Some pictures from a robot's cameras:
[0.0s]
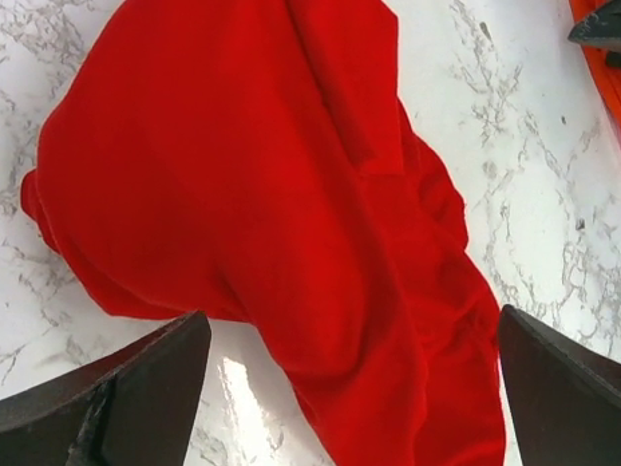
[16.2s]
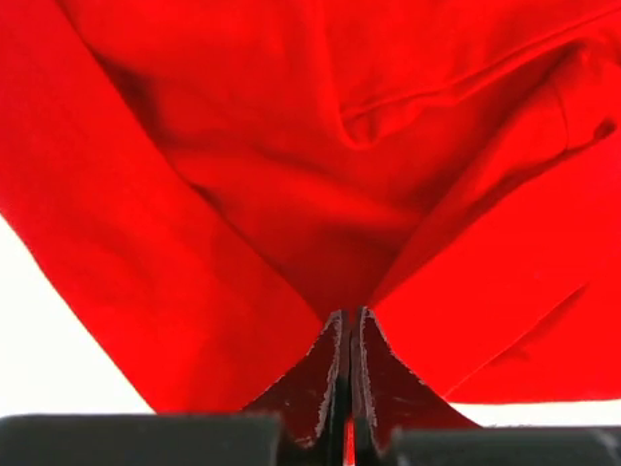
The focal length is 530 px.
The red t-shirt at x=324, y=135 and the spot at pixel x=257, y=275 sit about 5.2 centimeters from each other.
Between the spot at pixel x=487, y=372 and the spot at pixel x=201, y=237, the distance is 12.2 centimeters.
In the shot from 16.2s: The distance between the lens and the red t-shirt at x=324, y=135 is 17.0 centimeters.
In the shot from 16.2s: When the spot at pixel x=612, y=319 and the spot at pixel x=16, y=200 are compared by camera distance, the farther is the spot at pixel x=612, y=319.
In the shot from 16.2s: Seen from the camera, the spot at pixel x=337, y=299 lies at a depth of 18.8 centimeters.
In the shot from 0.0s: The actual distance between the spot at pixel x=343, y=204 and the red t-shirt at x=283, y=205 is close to 2.9 centimeters.
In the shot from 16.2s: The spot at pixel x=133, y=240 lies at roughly 16.8 centimeters from the camera.
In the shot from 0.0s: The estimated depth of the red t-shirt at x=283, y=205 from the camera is 21.4 centimeters.
